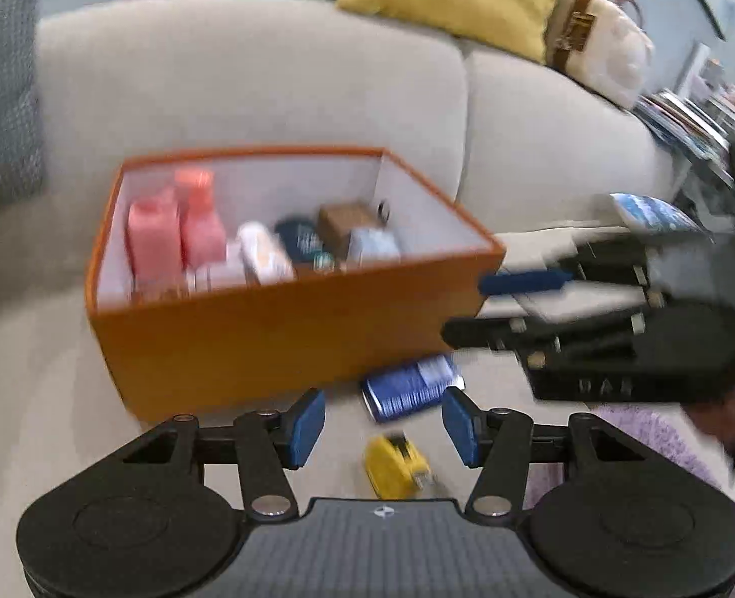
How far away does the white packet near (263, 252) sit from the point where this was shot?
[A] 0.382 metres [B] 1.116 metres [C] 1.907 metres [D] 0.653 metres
[A]
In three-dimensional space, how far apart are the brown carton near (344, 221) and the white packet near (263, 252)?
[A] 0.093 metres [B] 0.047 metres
[A]
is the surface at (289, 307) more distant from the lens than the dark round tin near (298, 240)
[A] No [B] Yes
[A]
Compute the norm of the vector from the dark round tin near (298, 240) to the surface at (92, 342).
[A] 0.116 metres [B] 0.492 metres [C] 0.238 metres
[C]
